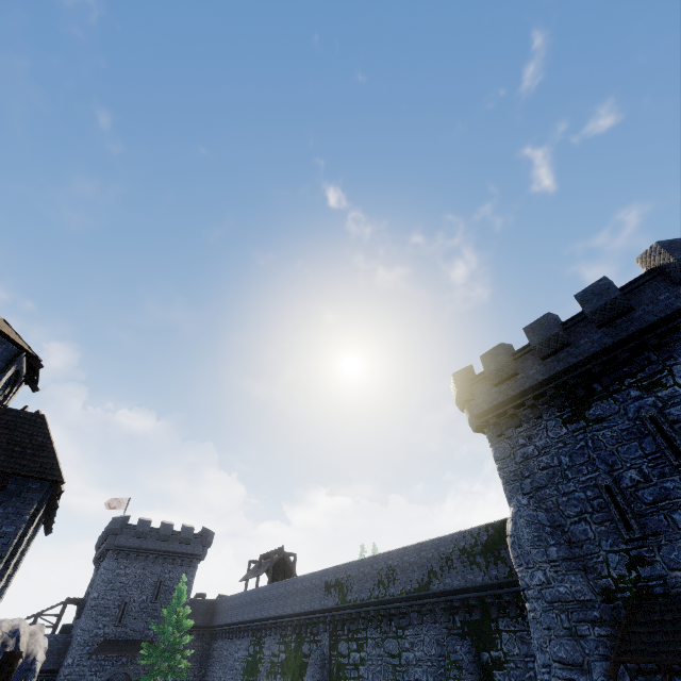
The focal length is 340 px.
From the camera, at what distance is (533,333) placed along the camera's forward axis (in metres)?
15.9

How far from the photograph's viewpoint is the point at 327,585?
2633 cm

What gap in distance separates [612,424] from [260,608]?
116 ft

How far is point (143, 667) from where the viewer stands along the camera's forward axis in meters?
34.0

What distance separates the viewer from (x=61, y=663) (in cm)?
3316

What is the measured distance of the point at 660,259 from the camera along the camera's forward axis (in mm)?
12953

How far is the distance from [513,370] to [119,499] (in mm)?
51661

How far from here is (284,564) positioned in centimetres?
3803

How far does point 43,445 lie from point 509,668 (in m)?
22.4

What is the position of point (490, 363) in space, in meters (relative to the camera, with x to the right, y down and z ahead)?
(7.60, 1.16, 17.31)

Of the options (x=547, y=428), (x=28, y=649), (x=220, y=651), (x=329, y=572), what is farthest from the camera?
(x=220, y=651)

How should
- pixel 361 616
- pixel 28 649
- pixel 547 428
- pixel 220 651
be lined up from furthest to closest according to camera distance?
pixel 220 651 > pixel 361 616 > pixel 28 649 > pixel 547 428

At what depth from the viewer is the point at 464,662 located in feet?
52.6

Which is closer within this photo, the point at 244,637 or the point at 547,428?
the point at 547,428

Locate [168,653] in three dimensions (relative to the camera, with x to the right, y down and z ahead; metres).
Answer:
(-14.68, 26.78, 29.09)

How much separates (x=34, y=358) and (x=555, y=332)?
973 inches

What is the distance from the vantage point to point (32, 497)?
12.8m

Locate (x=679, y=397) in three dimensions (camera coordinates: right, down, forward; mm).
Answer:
(11485, 1929, 11539)

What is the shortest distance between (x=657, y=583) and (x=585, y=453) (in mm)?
4130

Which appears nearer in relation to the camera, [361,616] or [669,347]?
[669,347]

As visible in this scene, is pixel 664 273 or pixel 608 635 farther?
pixel 664 273

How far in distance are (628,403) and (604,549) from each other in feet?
17.0

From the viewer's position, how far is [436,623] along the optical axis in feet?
61.0
